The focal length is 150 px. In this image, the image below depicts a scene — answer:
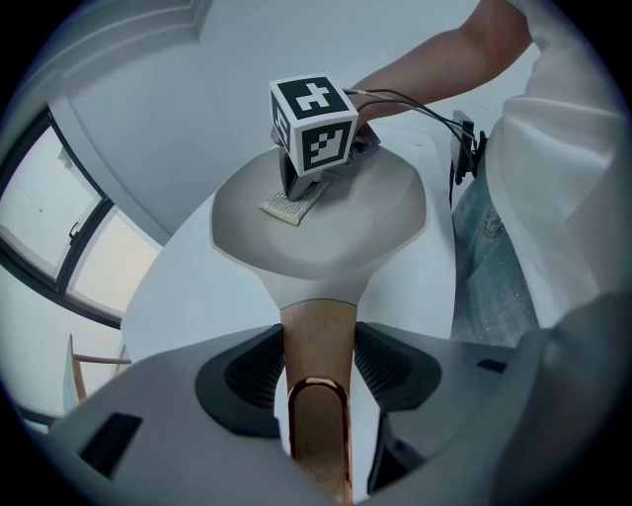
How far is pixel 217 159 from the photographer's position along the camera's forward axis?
1.004 m

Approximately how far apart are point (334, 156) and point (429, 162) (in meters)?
0.396

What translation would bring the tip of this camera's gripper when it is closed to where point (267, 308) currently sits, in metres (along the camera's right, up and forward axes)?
(-0.080, -0.027, 0.086)

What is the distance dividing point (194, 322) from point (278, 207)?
25.8 centimetres

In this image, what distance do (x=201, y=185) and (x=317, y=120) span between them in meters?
1.356

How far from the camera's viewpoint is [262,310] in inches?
7.69

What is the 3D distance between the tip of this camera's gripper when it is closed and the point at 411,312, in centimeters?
13.1

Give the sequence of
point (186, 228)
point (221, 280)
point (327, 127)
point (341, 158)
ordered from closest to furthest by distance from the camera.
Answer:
point (327, 127)
point (341, 158)
point (221, 280)
point (186, 228)

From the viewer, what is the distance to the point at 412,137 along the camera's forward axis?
1.519ft

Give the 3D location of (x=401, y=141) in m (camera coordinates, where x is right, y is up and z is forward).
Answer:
(0.309, 0.409, 0.439)

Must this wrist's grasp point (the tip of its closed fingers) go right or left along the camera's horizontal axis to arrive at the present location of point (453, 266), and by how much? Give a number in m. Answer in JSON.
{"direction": "right", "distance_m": 0.206}

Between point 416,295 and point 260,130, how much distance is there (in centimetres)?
129.4

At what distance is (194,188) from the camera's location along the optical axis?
0.930 m

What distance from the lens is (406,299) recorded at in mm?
179

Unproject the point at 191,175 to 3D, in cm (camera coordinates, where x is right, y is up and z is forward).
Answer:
(-97.4, 58.4, 86.5)

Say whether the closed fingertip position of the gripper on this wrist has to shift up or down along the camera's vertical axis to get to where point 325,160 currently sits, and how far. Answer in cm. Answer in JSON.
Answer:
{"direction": "up", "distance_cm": 16.2}

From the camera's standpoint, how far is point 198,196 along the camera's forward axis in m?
0.994

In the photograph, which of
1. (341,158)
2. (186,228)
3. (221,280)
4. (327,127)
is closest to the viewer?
(327,127)

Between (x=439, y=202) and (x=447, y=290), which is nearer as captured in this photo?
(x=447, y=290)

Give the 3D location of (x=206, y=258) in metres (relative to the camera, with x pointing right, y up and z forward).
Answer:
(-0.224, -0.014, 0.260)

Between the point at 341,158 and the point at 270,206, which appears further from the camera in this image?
the point at 270,206

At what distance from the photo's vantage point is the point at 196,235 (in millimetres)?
301

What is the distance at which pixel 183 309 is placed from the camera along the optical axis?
0.682 ft

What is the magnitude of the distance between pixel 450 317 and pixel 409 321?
0.064 meters

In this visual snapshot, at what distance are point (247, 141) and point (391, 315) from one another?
143.5 cm

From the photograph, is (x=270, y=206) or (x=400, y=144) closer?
(x=270, y=206)

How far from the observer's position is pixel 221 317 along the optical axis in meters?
0.195
